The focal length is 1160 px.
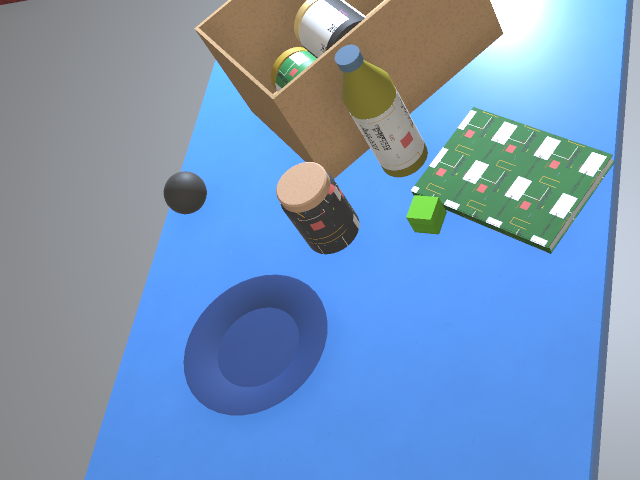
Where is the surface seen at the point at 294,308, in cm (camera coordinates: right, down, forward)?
(-3.0, 8.1, 137.2)

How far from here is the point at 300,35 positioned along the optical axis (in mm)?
1498

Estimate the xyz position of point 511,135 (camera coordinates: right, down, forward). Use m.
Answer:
(0.229, -0.125, 1.380)

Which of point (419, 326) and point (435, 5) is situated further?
point (435, 5)

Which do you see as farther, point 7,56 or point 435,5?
point 7,56

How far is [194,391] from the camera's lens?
135.5cm

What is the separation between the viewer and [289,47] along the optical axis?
1572 mm

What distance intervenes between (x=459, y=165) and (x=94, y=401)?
4.458ft

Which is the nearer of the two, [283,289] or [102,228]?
[283,289]

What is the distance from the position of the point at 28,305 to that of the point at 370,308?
1591 millimetres

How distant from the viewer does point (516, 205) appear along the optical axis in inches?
51.97

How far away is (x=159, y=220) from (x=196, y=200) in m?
1.237

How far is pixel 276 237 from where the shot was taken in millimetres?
1456

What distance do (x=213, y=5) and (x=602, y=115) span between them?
1.904 meters

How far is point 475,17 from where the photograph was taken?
4.763ft

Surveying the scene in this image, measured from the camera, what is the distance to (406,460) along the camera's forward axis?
1.212 m

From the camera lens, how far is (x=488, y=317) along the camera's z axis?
1.269 meters
